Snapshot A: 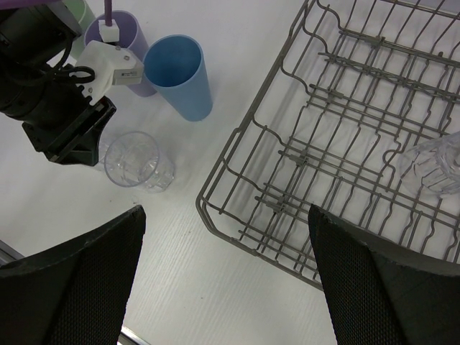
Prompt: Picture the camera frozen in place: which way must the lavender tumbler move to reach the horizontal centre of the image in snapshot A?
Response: Right.

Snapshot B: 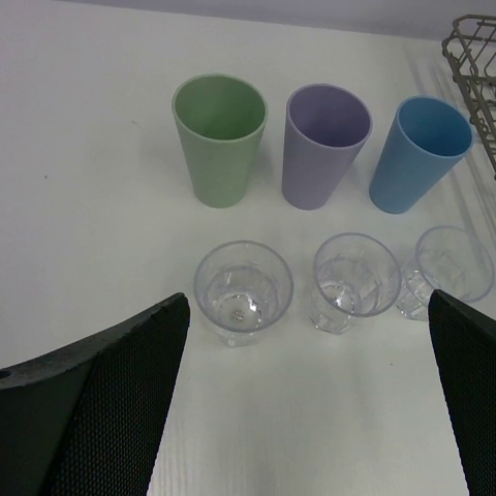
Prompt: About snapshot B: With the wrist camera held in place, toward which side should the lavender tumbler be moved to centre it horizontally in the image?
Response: Left.

